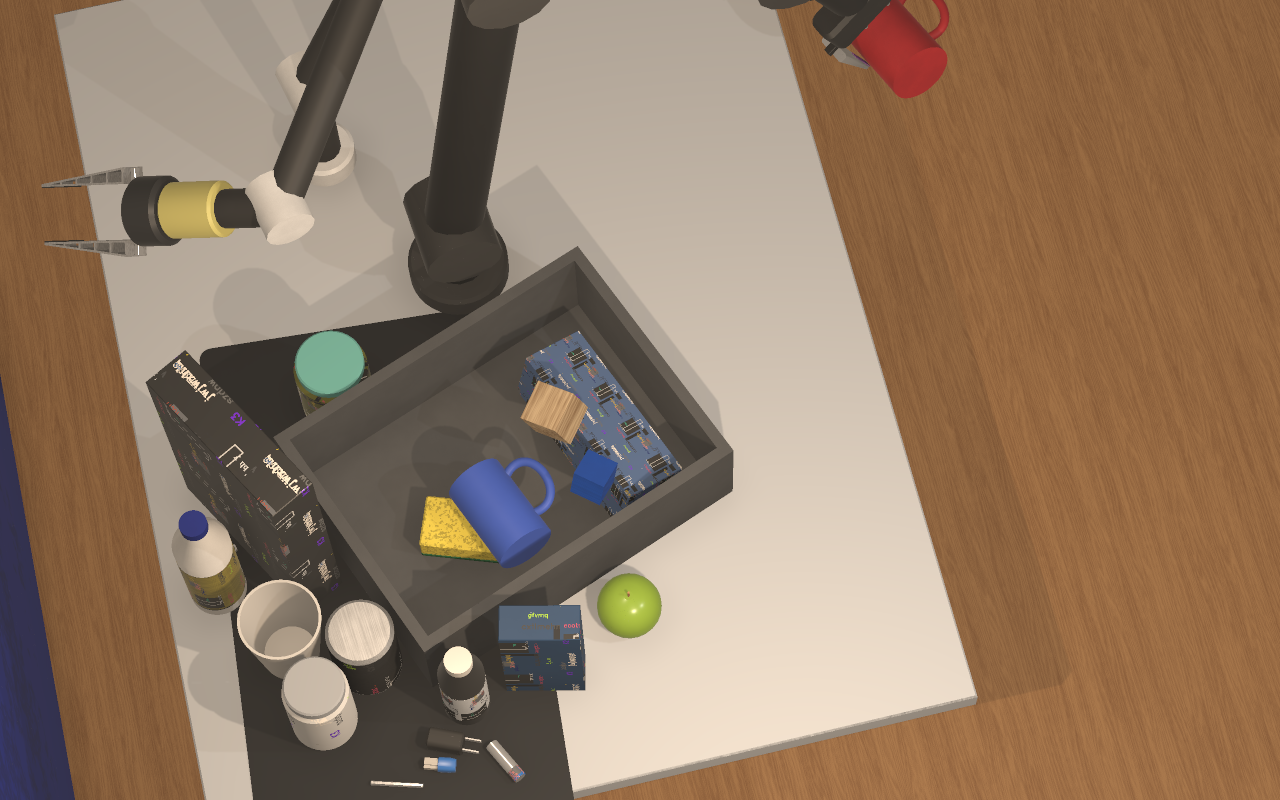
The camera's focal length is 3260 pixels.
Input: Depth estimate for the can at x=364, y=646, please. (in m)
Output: 3.45 metres
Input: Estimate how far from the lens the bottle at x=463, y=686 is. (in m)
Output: 3.43 metres
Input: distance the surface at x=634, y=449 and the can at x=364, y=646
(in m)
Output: 0.37 metres
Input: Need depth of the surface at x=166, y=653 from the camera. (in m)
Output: 4.22 metres
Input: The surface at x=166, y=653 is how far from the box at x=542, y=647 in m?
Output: 0.95 metres
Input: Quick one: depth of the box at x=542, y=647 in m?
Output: 3.41 metres
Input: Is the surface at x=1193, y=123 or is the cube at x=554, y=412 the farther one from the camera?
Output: The surface at x=1193, y=123
